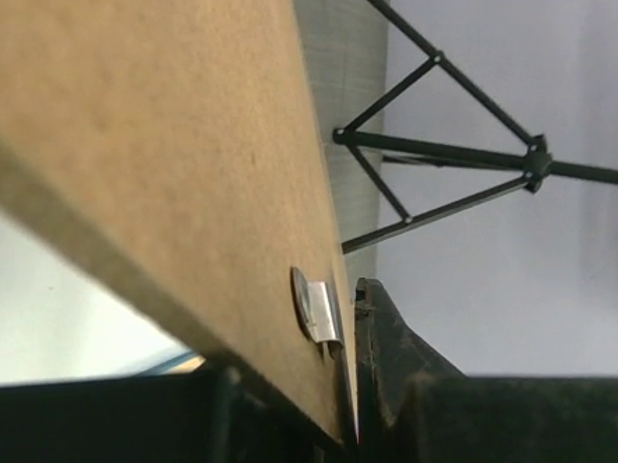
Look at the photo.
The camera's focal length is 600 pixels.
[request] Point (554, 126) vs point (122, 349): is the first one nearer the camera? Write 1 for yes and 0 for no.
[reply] 0
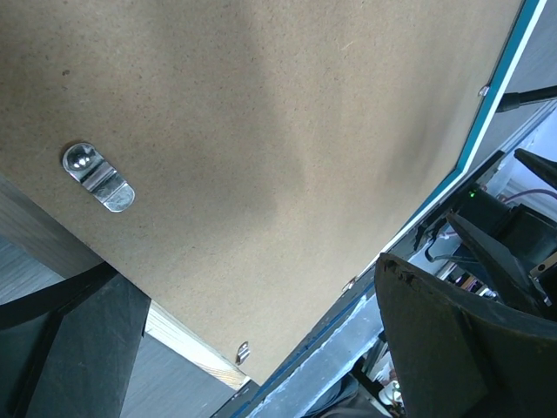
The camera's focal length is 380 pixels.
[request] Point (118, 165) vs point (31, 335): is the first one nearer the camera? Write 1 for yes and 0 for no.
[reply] 0
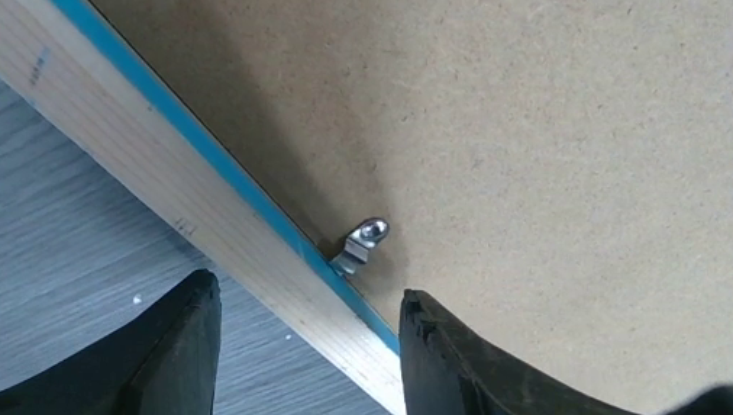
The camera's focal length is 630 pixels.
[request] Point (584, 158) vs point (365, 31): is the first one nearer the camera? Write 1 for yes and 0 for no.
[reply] 0
